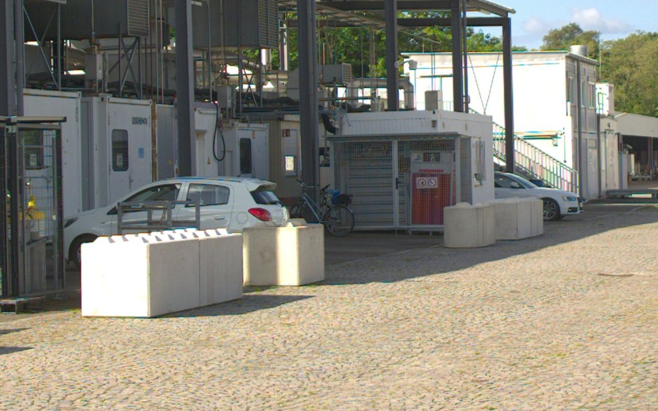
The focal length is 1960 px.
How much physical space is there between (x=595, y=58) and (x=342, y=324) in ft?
187

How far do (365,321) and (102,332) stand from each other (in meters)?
2.99

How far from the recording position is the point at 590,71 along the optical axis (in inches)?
2945

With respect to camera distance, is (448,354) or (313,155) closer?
(448,354)

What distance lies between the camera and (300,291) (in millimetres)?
25742

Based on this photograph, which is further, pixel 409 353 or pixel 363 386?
pixel 409 353

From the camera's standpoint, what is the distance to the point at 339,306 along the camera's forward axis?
23.1 metres

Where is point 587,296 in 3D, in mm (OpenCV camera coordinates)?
(3369, 1173, 25654)

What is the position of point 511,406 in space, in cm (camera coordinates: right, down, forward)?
(126, 139, 1365)

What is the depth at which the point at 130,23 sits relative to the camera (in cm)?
4011

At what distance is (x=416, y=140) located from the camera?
4462 centimetres

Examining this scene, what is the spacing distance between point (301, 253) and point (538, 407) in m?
13.4

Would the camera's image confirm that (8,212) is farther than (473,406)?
Yes

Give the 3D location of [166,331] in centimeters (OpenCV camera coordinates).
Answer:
(-163, 125, 1970)

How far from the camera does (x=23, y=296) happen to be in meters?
22.9

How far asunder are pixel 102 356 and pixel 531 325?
18.0ft

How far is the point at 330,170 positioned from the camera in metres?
44.9

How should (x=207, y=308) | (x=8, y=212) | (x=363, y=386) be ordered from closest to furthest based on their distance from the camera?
(x=363, y=386), (x=207, y=308), (x=8, y=212)

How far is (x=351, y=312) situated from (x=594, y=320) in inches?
107

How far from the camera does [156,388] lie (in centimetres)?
1483

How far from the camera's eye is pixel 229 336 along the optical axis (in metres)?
19.1

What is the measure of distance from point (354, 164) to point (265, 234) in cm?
1851

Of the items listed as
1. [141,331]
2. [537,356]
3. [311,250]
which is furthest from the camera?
[311,250]
